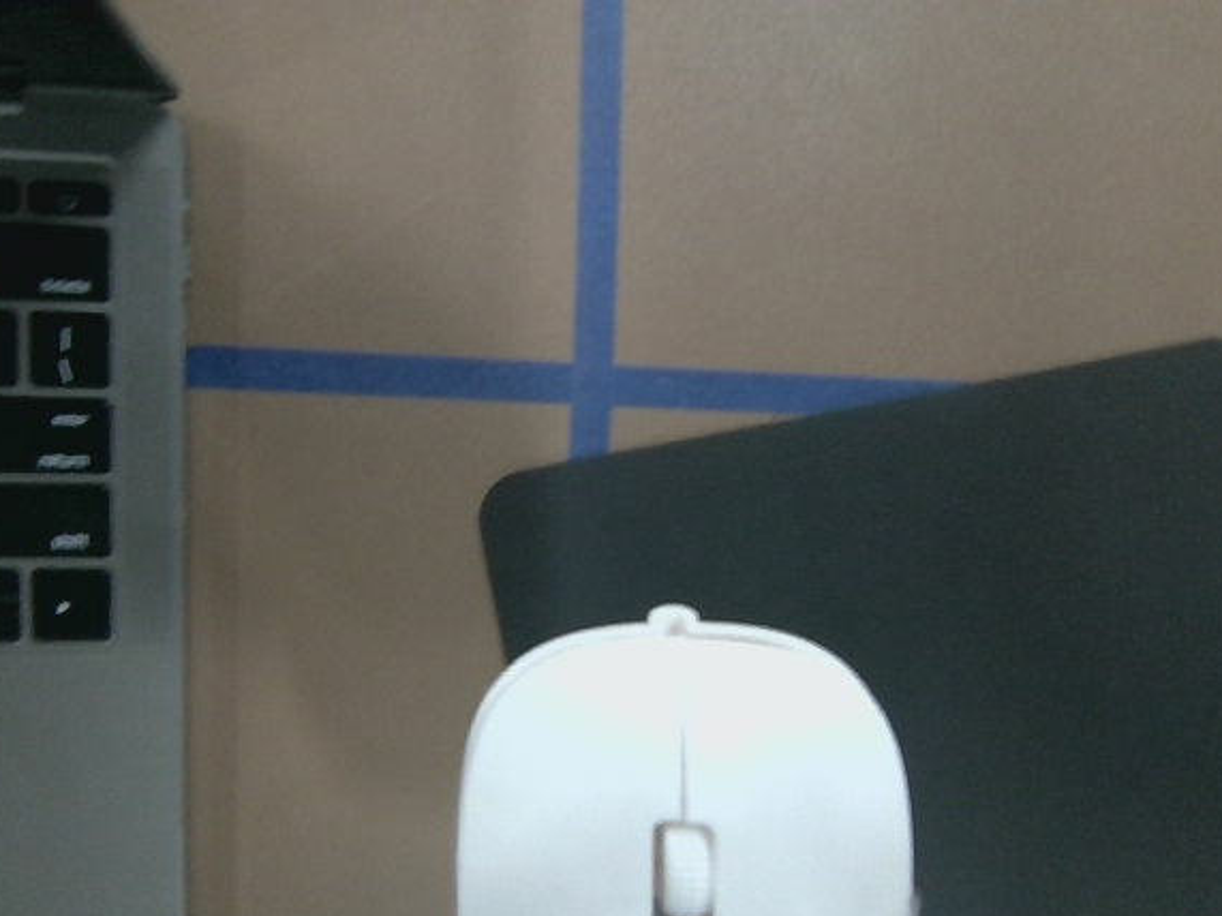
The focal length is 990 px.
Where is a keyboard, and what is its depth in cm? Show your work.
Position in the image: (13, 251)
Opposite edges: (14, 178), (14, 643)
Apparent span = 643 - 178 = 465 px
True span ~ 9.9 cm
Distance from the camera = focal length * true span / apparent span = 990 * 9.9 / 465 = 21.1 cm
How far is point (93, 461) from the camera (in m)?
0.216
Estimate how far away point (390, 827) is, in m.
0.233
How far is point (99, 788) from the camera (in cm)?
22.2
